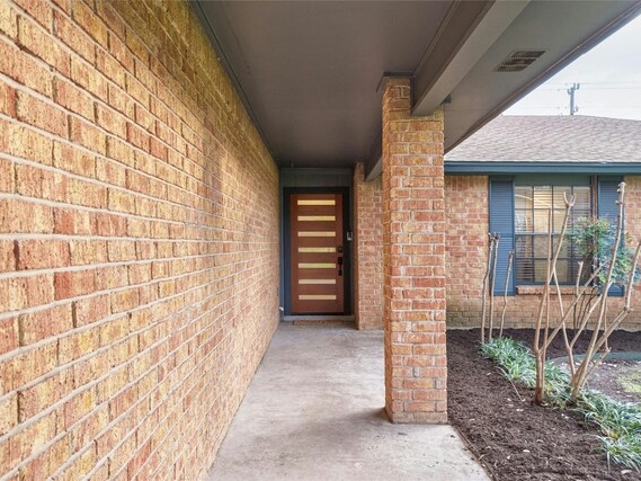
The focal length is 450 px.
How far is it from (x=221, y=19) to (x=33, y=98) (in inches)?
72.5

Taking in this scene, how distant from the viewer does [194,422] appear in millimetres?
2398

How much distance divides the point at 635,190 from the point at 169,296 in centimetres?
795

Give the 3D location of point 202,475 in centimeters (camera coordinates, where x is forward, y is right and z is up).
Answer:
(255, -66, -132)

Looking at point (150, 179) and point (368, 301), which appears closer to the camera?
point (150, 179)

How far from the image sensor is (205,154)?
106 inches

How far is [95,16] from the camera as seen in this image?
133 cm

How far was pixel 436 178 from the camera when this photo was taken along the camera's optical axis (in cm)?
348

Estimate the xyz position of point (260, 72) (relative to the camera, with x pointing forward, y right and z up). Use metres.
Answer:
(3.44, -0.45, 1.27)

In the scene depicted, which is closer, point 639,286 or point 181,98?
point 181,98

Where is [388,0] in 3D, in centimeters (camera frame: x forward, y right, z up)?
(236, 35, 125)

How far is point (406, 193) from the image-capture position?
3481 mm

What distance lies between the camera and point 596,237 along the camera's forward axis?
265 inches

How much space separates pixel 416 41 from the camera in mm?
2890

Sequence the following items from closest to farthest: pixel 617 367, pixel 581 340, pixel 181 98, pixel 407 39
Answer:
1. pixel 181 98
2. pixel 407 39
3. pixel 617 367
4. pixel 581 340

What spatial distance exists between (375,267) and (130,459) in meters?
5.99

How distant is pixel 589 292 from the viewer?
23.0 feet

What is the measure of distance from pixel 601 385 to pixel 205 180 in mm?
4336

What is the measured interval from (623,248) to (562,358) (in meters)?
2.47

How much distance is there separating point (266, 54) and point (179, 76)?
3.53ft

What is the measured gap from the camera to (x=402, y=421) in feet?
11.3

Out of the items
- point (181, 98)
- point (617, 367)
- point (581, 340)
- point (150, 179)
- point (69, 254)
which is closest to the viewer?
point (69, 254)

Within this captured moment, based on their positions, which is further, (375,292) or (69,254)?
(375,292)
